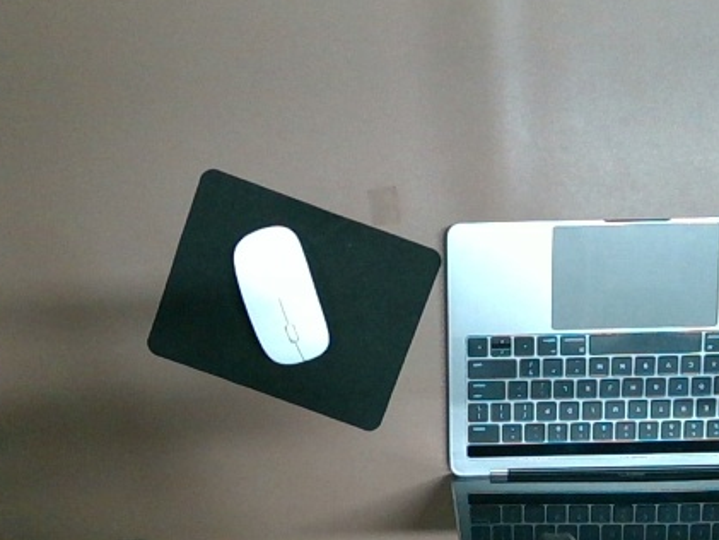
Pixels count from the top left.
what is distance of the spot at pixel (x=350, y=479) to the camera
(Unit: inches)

About 21.9 inches.

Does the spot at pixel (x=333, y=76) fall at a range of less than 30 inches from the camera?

Yes.

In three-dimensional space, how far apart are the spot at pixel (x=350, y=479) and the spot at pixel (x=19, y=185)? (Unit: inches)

About 14.4 inches.

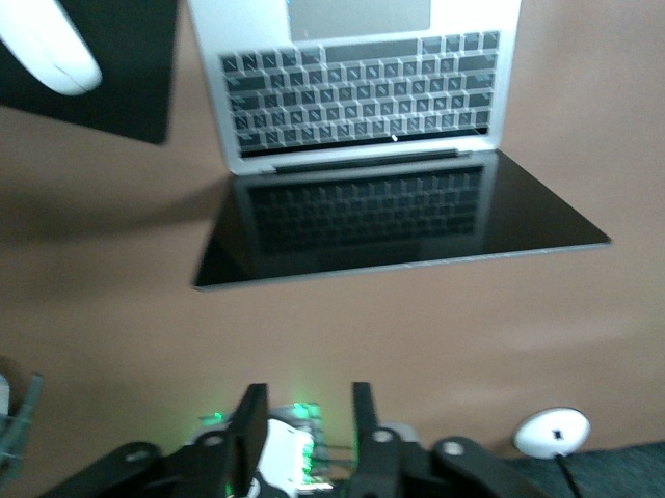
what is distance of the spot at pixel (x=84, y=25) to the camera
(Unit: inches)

About 14.1 inches.

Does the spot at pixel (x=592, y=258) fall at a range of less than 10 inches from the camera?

No.

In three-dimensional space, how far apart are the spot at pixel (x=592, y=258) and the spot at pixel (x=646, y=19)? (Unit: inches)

About 11.4 inches.

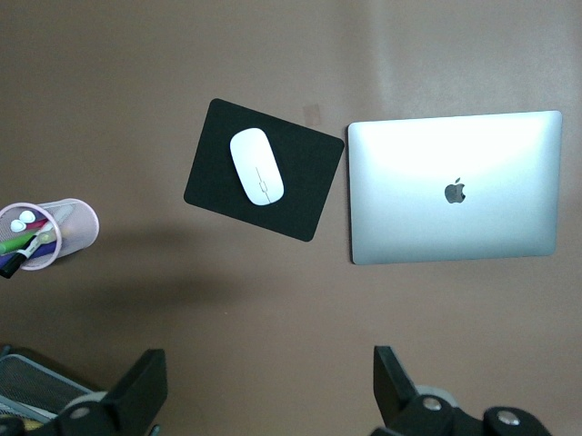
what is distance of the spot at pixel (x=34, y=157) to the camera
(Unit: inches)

About 21.0 inches.

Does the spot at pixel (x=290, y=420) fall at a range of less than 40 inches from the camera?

Yes.

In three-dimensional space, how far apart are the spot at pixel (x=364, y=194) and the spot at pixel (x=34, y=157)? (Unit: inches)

About 19.8 inches.

